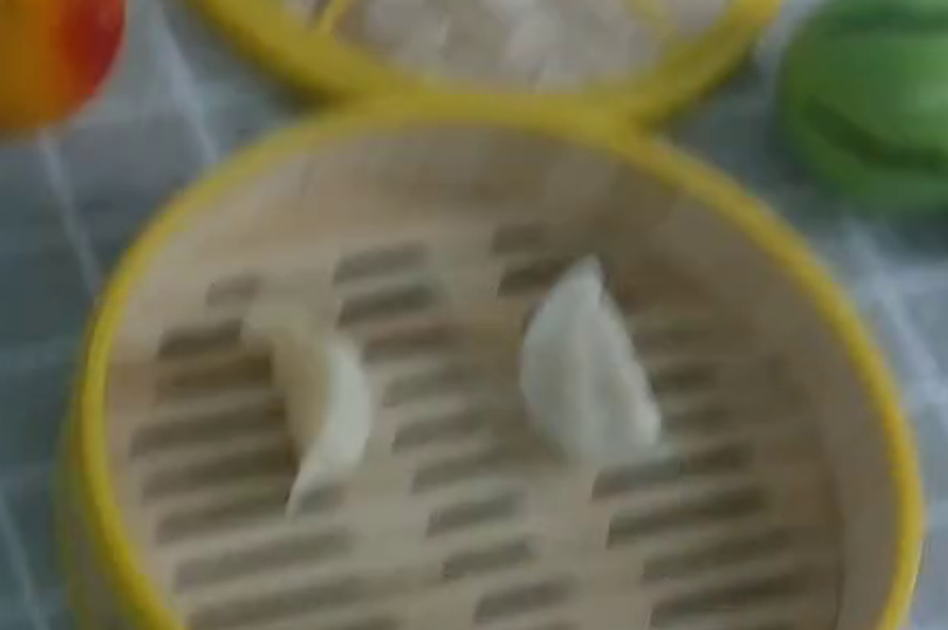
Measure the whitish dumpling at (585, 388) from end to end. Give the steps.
True size ≈ 5.0 cm
Edge pixels: (548, 295), (616, 466)
Size in pixels = √((616 − 548)² + (466 − 295)²) = 184 px
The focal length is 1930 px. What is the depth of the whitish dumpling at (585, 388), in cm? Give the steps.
Depth = focal length × true size ÷ size in pixels = 1930 × 5.0 ÷ 184 = 52.4 cm
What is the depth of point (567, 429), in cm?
51.9
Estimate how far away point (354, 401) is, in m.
0.50
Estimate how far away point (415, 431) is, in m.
0.53
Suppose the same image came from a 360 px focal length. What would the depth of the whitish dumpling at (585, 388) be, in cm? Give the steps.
Depth = focal length × true size ÷ size in pixels = 360 × 5.0 ÷ 184 = 9.8 cm
